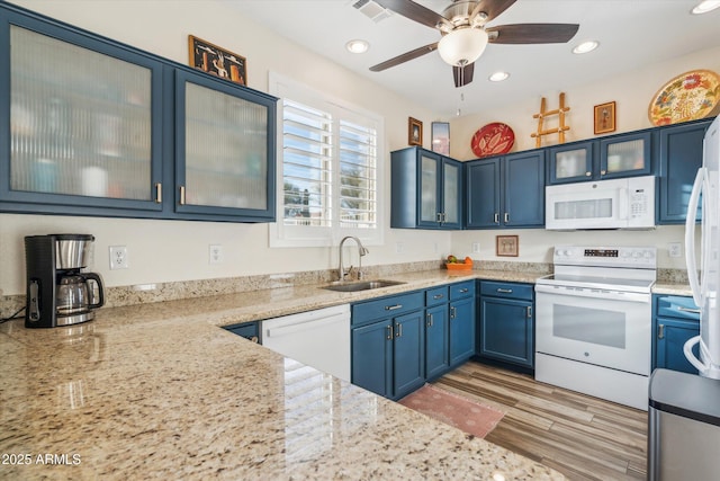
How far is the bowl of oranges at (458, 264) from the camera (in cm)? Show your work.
Edges: (444, 262), (473, 262)
True size: about 33.0 cm
Size in the image = 473 - 444 = 29 px
Focal length: about 340 px
Distance from the camera = focal length * true size / size in the image = 340 * 33.0 / 29 = 386.9 cm
